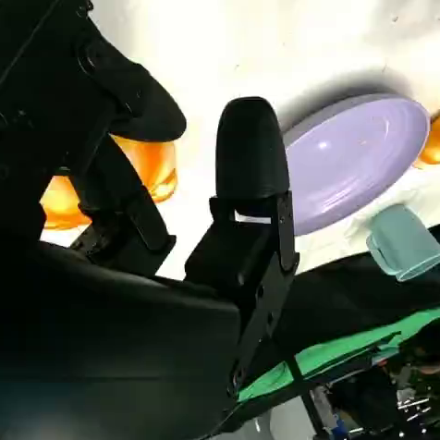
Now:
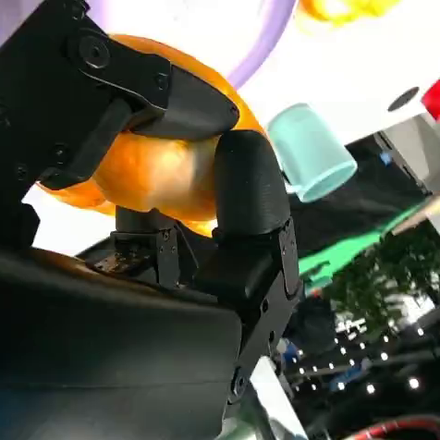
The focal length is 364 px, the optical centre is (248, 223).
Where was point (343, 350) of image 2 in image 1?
[401, 435]
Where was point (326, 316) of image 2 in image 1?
[386, 390]
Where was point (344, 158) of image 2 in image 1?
[437, 251]
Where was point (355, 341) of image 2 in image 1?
[415, 423]
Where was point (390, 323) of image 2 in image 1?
out of view
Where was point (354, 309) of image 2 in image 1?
[416, 385]
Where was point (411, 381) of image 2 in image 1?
out of view
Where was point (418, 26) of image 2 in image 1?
out of view
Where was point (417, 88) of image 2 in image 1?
out of view
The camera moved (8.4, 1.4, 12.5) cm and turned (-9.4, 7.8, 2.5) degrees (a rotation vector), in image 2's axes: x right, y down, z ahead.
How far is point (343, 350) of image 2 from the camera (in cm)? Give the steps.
Same point in image 1: (401, 435)
Lens distortion: small
Without the rotation = (401, 435) rotated by (9.4, -7.8, -2.5) degrees = (343, 349)
Shift in y = 349 - 350 = -1 px, too small to triangulate
Depth: about 377.7 cm
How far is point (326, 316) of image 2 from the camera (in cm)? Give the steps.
Same point in image 1: (386, 390)
Lens distortion: small
Without the rotation = (386, 390) rotated by (9.4, -7.8, -2.5) degrees = (331, 313)
Shift in x = 331 - 326 = 5 px, too small to triangulate
Depth: about 333.9 cm
